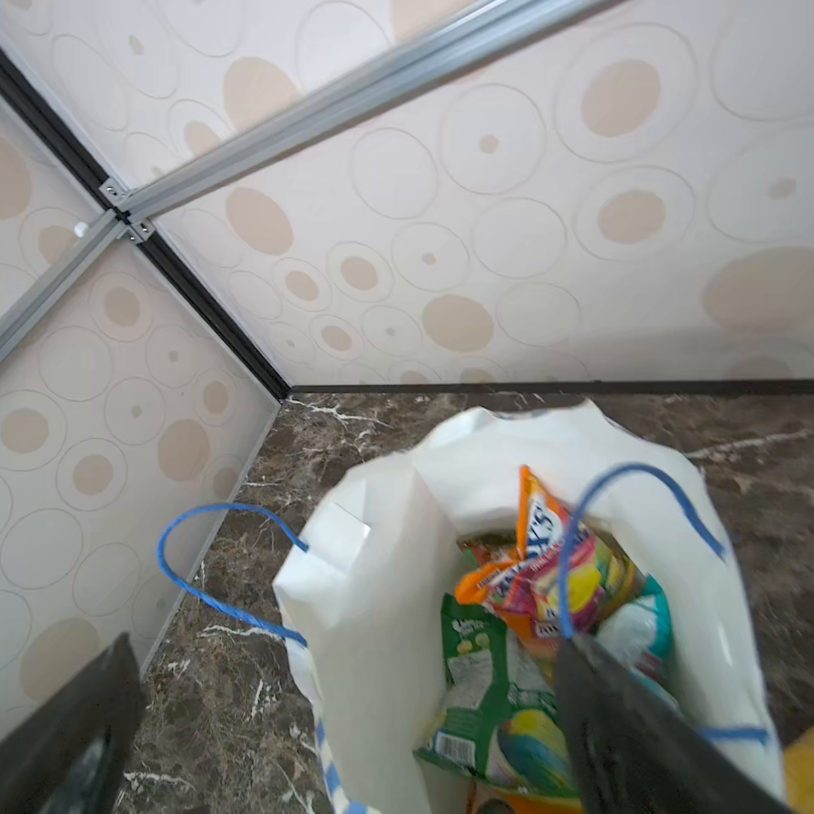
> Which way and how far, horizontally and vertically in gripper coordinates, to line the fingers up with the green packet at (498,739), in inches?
It's 4.7in to the right and 12.1in down in the gripper's frame.
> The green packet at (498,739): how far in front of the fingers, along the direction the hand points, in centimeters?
Looks like 15.8cm.
